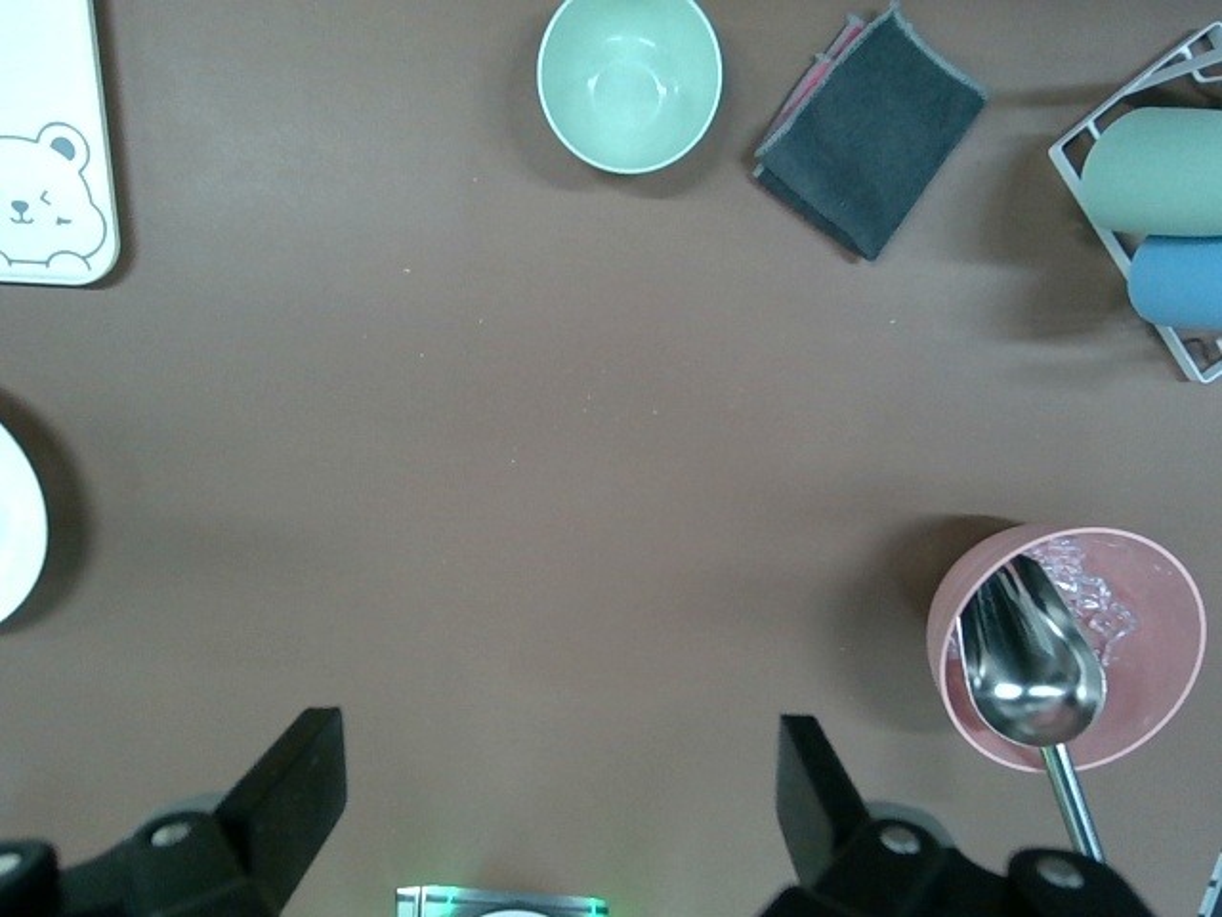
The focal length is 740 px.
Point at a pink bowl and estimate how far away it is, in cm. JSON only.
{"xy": [1152, 669], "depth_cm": 58.3}
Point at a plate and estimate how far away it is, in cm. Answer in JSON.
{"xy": [23, 507], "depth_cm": 56.1}
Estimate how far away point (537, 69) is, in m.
0.524
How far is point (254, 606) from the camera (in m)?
0.609
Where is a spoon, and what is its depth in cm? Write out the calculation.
Position in the image: (1037, 686)
Endpoints: (1010, 740), (1105, 679)
Size in the image = √((1105 - 1010)² + (740 - 679)²) = 113 px
Physical size ≈ 8.4 cm
Distance = focal length · physical size / size in the image = 740 · 8.4 / 113 = 55.0 cm
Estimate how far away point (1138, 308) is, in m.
0.527
